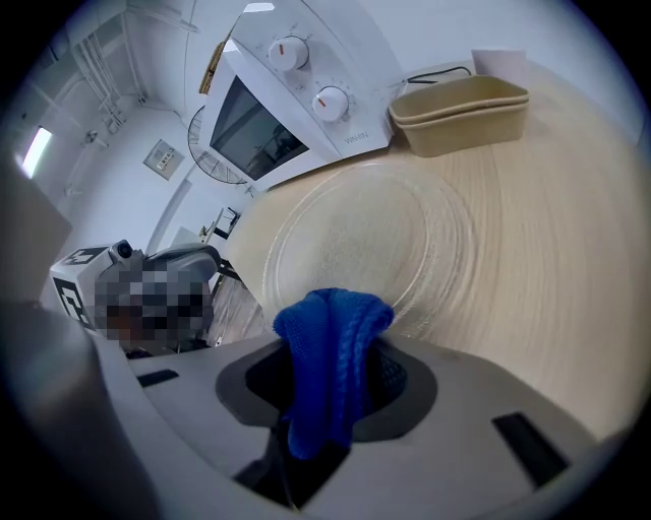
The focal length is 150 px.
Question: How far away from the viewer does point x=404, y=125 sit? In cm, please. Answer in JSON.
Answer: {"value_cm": 12.5}

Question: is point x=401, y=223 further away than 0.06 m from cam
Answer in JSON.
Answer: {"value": true}

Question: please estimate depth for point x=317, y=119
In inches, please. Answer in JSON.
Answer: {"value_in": 6.6}

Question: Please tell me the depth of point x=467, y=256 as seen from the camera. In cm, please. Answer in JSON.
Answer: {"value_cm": 9.0}

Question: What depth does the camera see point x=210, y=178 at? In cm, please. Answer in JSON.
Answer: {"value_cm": 202.8}

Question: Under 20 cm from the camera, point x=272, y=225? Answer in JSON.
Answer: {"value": false}

